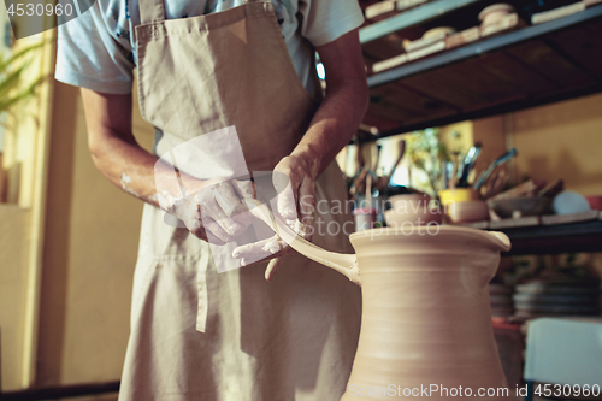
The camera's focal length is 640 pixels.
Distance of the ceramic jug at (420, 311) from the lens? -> roughly 64.2cm
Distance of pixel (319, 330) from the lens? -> roughly 82.8cm
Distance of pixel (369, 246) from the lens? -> roughly 66.2cm
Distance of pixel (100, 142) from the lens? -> roughly 90.7cm
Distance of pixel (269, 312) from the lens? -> roughly 83.4cm
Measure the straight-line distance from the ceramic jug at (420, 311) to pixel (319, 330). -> roughly 21.7cm
